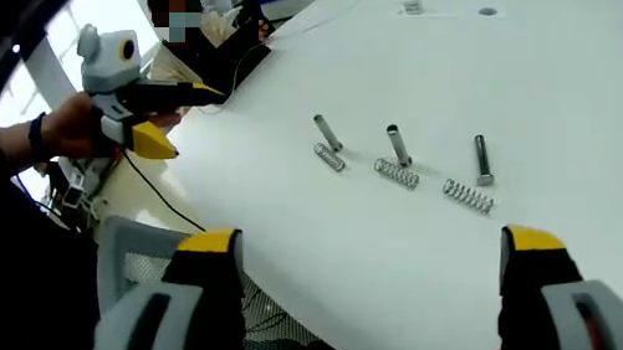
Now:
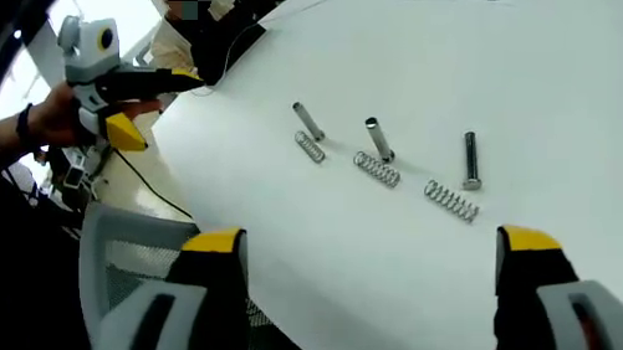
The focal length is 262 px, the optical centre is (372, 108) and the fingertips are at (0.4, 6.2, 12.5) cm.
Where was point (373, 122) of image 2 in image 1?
[394, 129]
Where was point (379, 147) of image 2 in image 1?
[399, 152]
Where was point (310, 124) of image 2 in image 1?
[329, 136]
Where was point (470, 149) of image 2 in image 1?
[481, 150]
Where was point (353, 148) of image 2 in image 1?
[372, 156]
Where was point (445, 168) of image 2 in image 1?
[459, 167]
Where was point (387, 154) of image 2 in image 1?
[405, 159]
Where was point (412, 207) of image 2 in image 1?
[431, 206]
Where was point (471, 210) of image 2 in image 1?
[487, 202]
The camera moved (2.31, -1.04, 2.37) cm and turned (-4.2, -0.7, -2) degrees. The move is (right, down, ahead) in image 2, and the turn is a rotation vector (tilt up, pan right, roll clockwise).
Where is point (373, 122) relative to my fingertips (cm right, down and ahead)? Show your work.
Same point in image 1: (394, 129)
Lens distortion: small
Corrected for the turn = (394, 129) rotated by (4.2, 0.7, 2) degrees = (397, 111)
Parallax in x = 397 − 373 = 24 px
Pixels from centre = 397 − 372 = 25 px
Depth = (focal length × move right − pixels from centre × move ahead) / parallax = (262 × 2.31 − 25 × 2.37) / 24 = (605.22 − 59.25) / 24 = 545.97 / 24 = 22.7 cm
Right of the camera = (x − centre x) × depth / focal length = (373 − 372) × 22.7 / 262 = 0.1 cm
Down from the camera = (y − centre y) × depth / focal length = (122 − 108) × 22.7 / 262 = 1.2 cm
Offset = (right, down, depth) − fingertips = (0.1, 1.2, 22.7) − (0.4, 6.2, 12.5) = (-0.3, -5.0, 10.2) cm
Between the fingers? no
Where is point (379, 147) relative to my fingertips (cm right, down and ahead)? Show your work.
Same point in image 1: (399, 152)
Lens distortion: small
Corrected for the turn = (399, 152) rotated by (4.2, 0.7, 2) degrees = (401, 133)
Parallax in x = 401 − 379 = 22 px
Pixels from centre = 401 − 372 = 29 px
Depth = (focal length × move right − pixels from centre × move ahead) / parallax = (262 × 2.31 − 29 × 2.37) / 22 = (605.22 − 68.73) / 22 = 536.49 / 22 = 24.4 cm
Right of the camera = (x − centre x) × depth / focal length = (379 − 372) × 24.4 / 262 = 0.7 cm
Down from the camera = (y − centre y) × depth / focal length = (147 − 108) × 24.4 / 262 = 3.6 cm
Offset = (right, down, depth) − fingertips = (0.7, 3.6, 24.4) − (0.4, 6.2, 12.5) = (0.3, -2.6, 11.9) cm
Between the fingers? no
